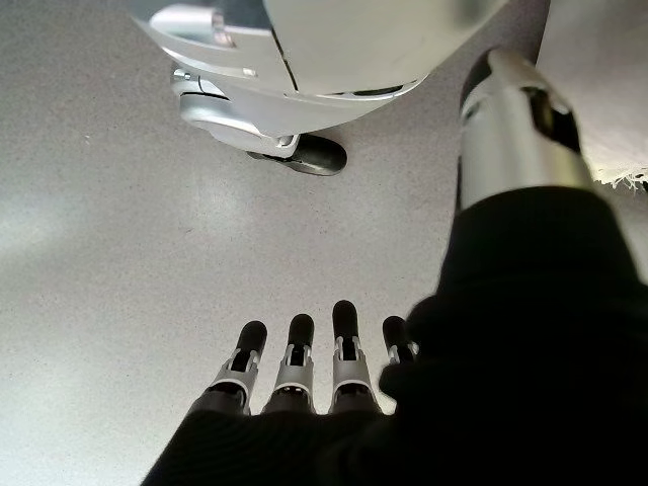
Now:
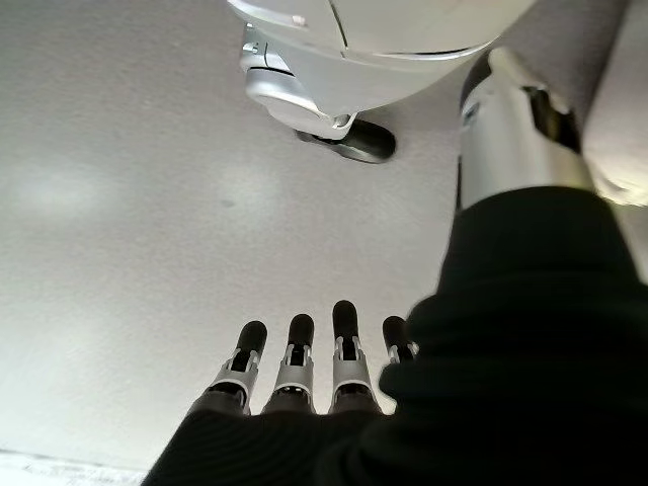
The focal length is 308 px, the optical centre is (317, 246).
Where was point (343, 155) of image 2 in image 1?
[295, 169]
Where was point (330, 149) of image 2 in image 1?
[282, 165]
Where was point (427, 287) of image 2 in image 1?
[396, 287]
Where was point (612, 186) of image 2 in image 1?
hidden
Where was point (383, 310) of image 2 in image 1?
hidden
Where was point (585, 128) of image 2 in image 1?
hidden
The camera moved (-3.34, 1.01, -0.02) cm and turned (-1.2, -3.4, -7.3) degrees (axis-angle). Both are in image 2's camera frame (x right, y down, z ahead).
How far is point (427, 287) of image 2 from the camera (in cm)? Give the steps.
Match in image 1: (396, 287)
Lens distortion: small
Without the rotation = (396, 287) rotated by (1.2, 3.4, 7.3) degrees = (410, 292)
Parallax in x = 410 − 427 = -17 px
Pixels from centre = 410 − 317 = 93 px
Depth = (focal length × move right − pixels from centre × move ahead) ÷ parallax = (308 × (-3.34) − 93 × (-0.02)) ÷ (-17) = (-1028.72 − (-1.86)) ÷ (-17) = -1026.86 ÷ (-17) = 60.4 cm
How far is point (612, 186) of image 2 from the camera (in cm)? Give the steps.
Match in image 1: hidden, so can't triangulate
Depth by eye ≈ 50.9 cm
